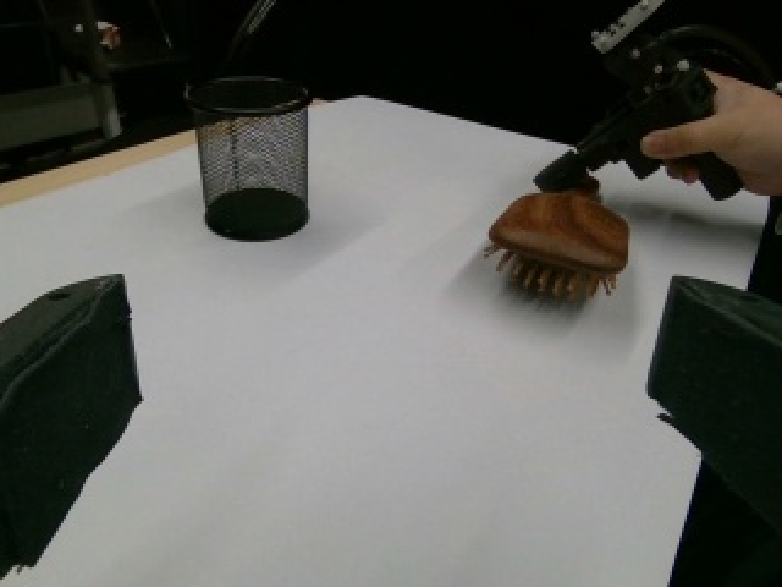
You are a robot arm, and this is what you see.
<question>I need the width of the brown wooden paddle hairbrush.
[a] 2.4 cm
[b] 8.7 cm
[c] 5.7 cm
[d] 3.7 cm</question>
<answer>[b]</answer>
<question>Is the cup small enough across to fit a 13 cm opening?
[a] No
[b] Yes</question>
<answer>[b]</answer>
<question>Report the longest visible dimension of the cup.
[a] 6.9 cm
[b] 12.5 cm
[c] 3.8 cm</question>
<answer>[b]</answer>
